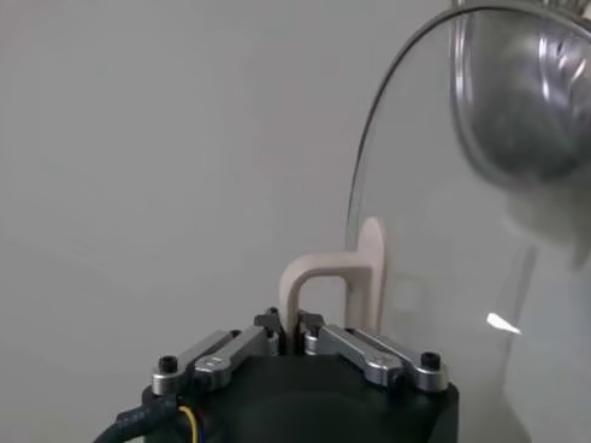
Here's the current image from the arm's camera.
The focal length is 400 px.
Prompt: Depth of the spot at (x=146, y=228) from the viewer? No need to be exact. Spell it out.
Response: Twenty-four inches

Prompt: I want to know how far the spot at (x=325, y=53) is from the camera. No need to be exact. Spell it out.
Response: Twenty-one inches

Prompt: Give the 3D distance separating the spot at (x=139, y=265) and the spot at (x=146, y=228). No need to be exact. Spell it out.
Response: Three inches

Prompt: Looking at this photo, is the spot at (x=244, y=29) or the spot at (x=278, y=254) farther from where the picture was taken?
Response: The spot at (x=278, y=254)

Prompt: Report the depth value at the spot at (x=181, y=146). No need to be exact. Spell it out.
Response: Twenty-two inches

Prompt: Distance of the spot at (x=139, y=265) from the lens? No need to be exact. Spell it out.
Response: Twenty-five inches

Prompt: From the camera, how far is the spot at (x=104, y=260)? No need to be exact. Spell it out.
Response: Twenty-five inches

